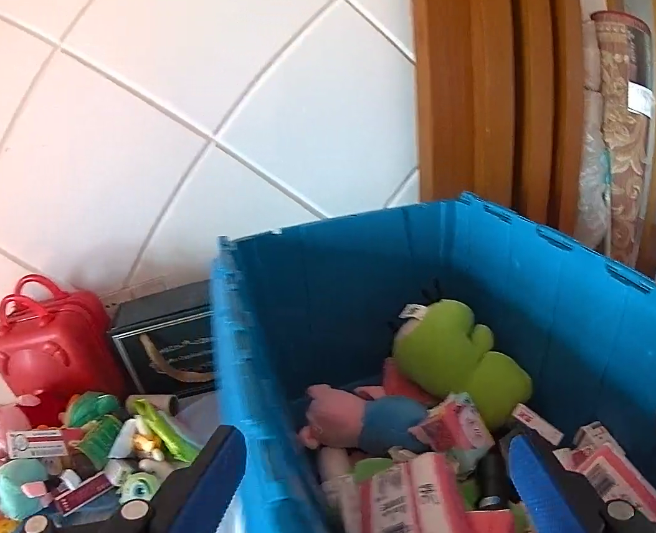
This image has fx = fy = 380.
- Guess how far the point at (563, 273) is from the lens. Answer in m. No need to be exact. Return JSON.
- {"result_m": 0.41}
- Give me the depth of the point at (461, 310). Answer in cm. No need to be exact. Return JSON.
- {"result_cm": 52}
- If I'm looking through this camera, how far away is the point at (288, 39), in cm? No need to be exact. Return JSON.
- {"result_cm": 71}
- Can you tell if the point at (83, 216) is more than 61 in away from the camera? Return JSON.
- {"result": false}
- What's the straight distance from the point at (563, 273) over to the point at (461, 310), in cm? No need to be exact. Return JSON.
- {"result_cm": 16}
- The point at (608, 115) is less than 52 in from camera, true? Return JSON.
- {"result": true}
